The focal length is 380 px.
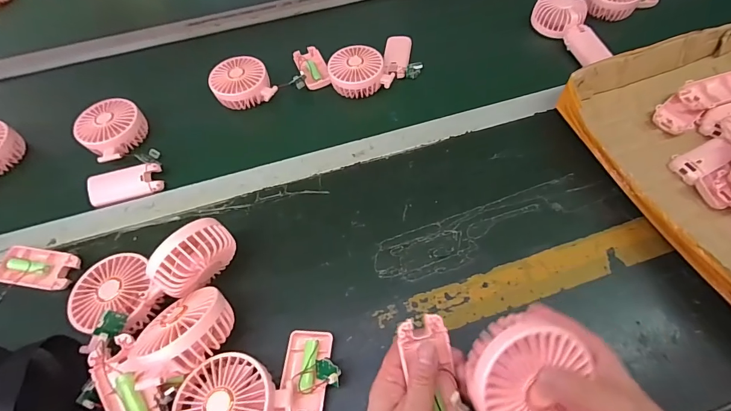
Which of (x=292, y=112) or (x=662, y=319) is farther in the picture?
(x=292, y=112)

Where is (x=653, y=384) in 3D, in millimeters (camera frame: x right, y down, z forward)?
(284, 176, 360)

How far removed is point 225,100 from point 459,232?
40.1 centimetres

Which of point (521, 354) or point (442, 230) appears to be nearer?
point (521, 354)

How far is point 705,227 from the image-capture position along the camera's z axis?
1.408 feet

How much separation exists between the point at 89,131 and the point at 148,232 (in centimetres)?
18.1

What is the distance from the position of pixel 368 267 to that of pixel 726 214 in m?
0.427

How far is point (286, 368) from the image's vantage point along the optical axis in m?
0.398

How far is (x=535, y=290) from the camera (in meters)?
0.418

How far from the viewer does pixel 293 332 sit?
0.414 meters

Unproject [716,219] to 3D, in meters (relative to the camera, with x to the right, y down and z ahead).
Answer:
(0.417, 0.016, 0.421)

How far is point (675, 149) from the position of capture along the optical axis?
47.6 centimetres

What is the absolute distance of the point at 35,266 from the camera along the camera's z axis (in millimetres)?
483

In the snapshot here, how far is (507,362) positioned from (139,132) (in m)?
0.581

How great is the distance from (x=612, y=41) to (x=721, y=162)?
327 mm

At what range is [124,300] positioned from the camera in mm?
430

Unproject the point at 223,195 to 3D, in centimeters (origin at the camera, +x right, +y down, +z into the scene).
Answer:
(-19.4, -1.4, 53.1)

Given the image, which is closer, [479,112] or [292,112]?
[479,112]

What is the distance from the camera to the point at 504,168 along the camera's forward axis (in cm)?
50.9

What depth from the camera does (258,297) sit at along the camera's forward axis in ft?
1.463

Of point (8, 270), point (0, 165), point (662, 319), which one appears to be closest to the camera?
point (662, 319)

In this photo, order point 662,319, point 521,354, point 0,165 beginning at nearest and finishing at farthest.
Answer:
point 521,354
point 662,319
point 0,165

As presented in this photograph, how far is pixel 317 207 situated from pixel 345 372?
20.6cm
